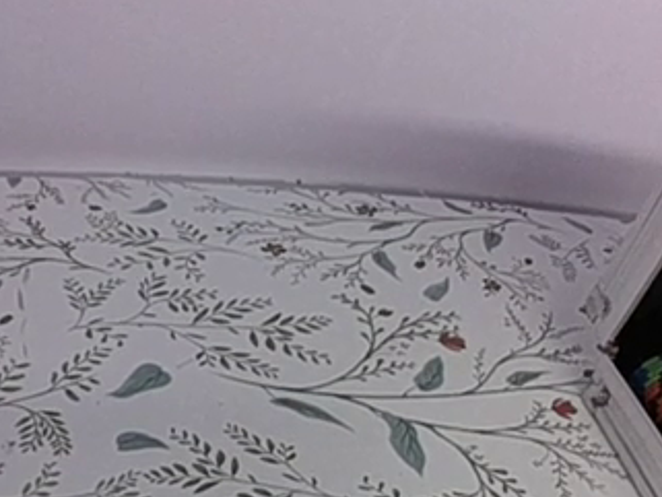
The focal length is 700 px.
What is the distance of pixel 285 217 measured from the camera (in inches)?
18.84

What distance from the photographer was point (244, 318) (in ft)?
1.248

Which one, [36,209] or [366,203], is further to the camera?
[366,203]

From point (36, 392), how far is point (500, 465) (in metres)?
0.224

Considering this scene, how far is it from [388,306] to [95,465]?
19.7cm

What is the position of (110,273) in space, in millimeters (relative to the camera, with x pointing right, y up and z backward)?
(-128, -13, -395)

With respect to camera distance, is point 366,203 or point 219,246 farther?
point 366,203

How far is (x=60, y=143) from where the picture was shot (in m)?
0.510

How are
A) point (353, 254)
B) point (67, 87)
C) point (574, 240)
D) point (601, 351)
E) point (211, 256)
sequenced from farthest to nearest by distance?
point (574, 240) > point (67, 87) > point (353, 254) > point (211, 256) > point (601, 351)

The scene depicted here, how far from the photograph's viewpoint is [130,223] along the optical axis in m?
0.444

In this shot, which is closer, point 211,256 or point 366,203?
point 211,256

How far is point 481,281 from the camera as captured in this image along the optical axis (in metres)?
0.454

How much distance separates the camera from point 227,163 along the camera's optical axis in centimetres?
54.4

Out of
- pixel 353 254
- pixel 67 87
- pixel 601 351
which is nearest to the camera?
pixel 601 351

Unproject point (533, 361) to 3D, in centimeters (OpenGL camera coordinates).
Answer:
(11.7, -6.4, -39.0)

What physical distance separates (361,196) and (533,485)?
272 millimetres

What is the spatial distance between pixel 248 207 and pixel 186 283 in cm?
10.1

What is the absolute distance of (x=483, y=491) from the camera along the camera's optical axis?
0.301 m

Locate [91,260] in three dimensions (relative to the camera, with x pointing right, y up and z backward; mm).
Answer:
(-142, -5, -403)

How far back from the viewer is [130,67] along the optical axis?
19.22 inches

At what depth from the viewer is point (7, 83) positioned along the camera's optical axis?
1.559 feet

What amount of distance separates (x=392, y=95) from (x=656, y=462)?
0.339 m

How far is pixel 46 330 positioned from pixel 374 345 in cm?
17.6
